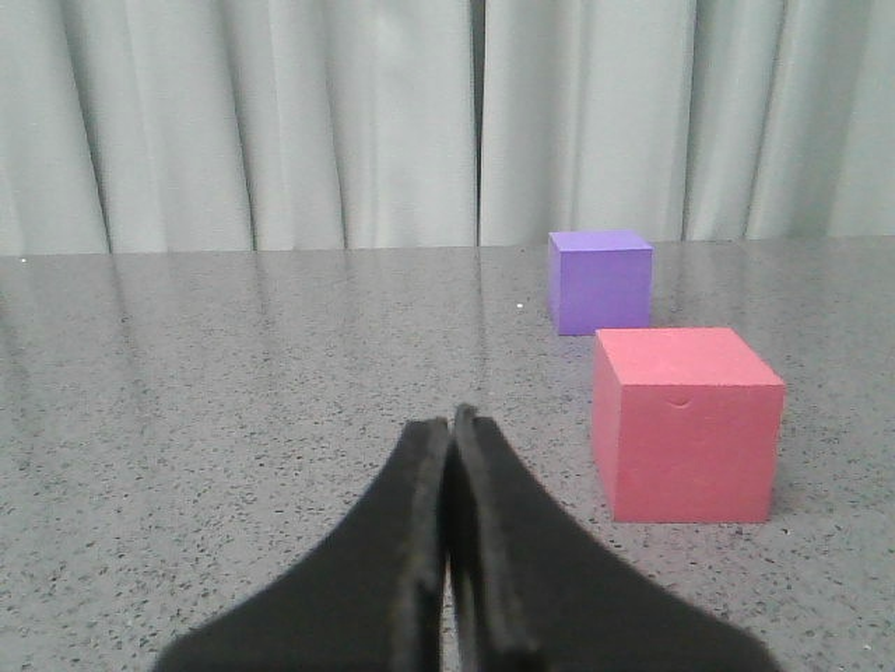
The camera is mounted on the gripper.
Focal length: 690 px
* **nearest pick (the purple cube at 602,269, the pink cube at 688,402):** pink cube
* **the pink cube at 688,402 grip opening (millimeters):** 76
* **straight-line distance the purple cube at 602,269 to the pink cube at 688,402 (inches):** 8
